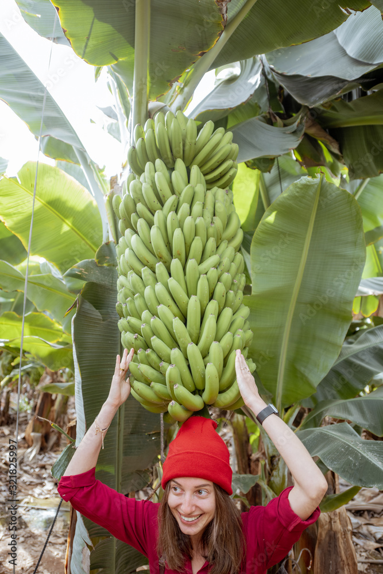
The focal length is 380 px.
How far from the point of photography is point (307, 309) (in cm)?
186

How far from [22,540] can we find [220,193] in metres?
3.81

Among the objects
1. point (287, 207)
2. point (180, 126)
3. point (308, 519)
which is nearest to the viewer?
point (308, 519)

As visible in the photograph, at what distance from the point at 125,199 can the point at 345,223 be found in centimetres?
102

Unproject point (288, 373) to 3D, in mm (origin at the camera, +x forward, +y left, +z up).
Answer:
(1930, -492, -438)

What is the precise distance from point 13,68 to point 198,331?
6.79 ft

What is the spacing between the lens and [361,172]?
8.43 feet

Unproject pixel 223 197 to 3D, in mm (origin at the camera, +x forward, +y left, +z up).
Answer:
(1268, -107, 297)

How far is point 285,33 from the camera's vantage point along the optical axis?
1742mm

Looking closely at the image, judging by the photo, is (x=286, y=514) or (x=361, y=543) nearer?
(x=286, y=514)

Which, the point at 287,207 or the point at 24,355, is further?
the point at 24,355

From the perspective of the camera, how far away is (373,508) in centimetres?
369

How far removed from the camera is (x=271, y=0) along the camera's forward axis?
168 cm

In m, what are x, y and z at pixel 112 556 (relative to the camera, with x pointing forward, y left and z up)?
(1.66, 0.34, -1.17)

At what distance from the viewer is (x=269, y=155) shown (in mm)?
2139

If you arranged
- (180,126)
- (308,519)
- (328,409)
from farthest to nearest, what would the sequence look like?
(328,409)
(180,126)
(308,519)

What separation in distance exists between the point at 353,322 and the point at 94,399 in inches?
92.1

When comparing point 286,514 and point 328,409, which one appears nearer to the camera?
point 286,514

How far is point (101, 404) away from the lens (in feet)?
5.23

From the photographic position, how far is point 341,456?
1.47 m

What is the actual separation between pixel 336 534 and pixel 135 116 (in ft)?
8.70

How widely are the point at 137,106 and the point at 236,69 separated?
4.94 feet

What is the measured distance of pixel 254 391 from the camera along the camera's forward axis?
1.00 m
